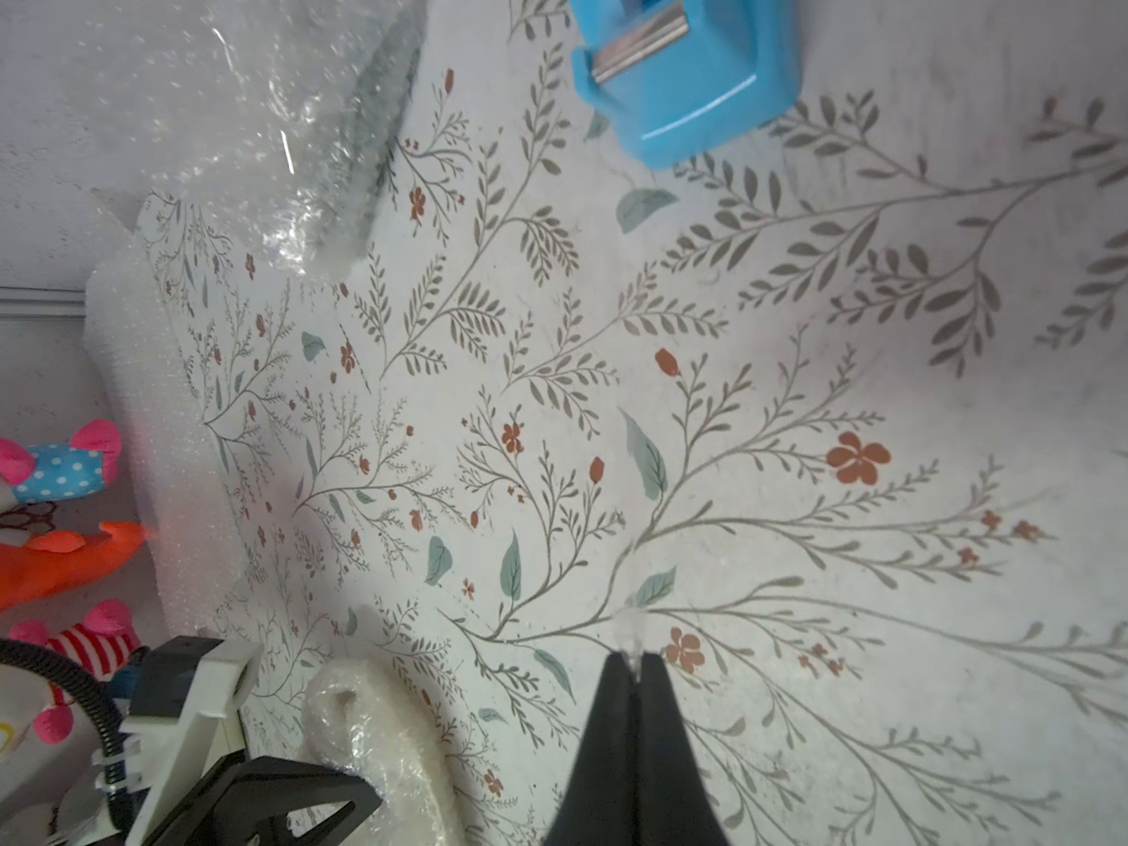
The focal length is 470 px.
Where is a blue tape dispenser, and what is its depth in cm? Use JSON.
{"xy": [689, 68], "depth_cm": 11.0}
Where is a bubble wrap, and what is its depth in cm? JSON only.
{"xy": [247, 101], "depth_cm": 18.7}
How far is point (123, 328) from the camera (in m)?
0.550
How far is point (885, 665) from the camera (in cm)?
13.3
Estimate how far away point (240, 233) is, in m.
0.219
